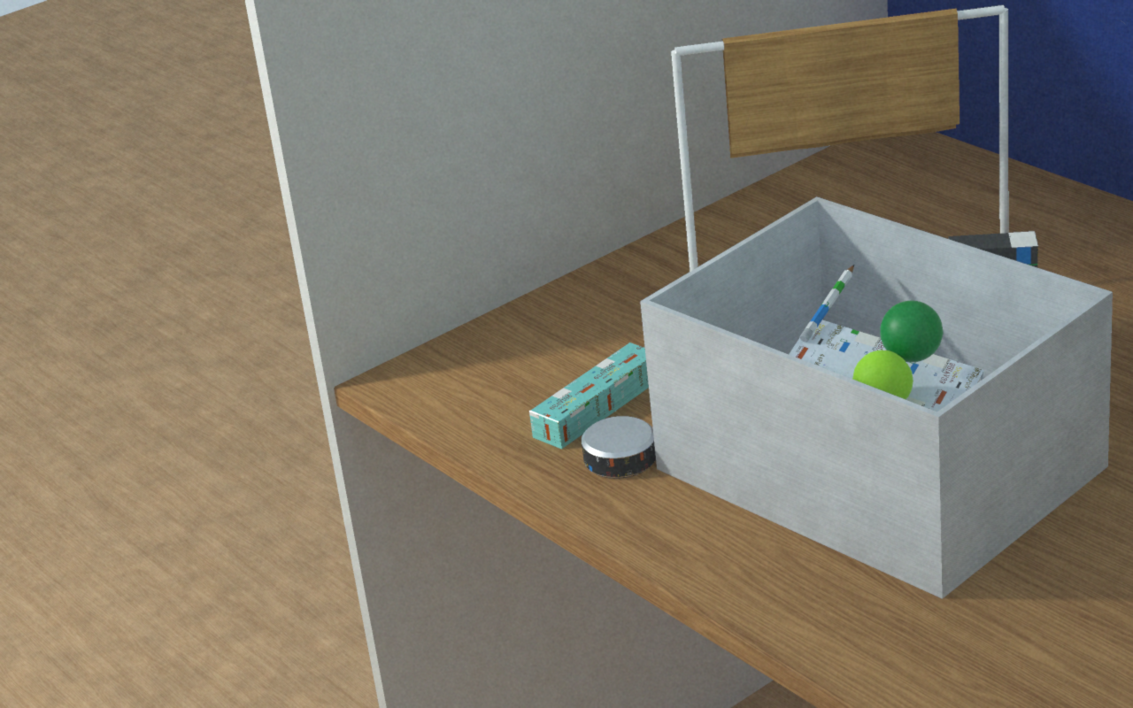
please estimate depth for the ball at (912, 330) About 2.30 m.
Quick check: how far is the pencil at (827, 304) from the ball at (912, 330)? About 0.16 m.
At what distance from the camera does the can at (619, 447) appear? About 2.46 m.
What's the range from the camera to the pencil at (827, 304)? About 2.43 m.
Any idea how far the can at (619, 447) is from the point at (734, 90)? About 0.45 m.
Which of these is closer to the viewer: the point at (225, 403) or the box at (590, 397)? The box at (590, 397).
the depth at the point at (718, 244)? About 2.93 m.
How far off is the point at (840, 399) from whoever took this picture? About 2.20 m.
